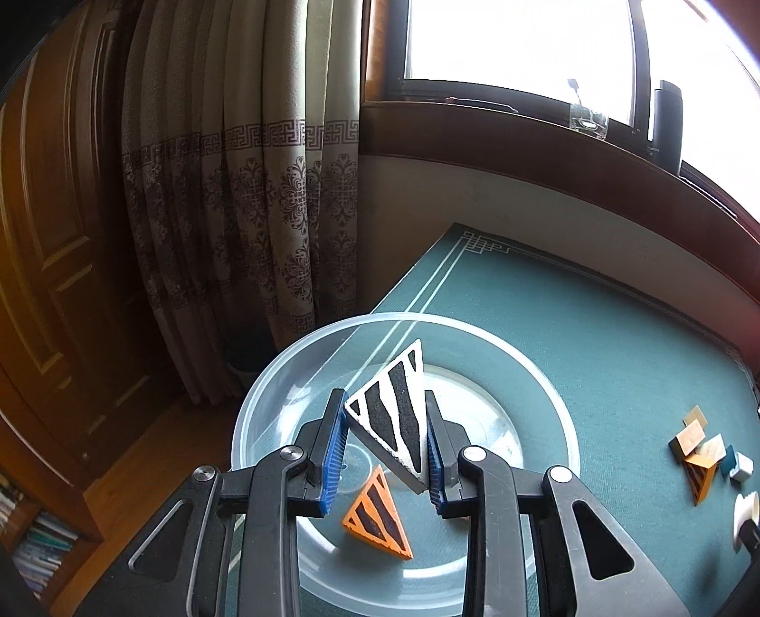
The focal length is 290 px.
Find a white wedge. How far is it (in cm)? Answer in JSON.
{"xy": [396, 418], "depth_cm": 9.4}
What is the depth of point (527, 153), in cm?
37.8
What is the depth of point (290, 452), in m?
0.074
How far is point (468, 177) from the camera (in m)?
0.457
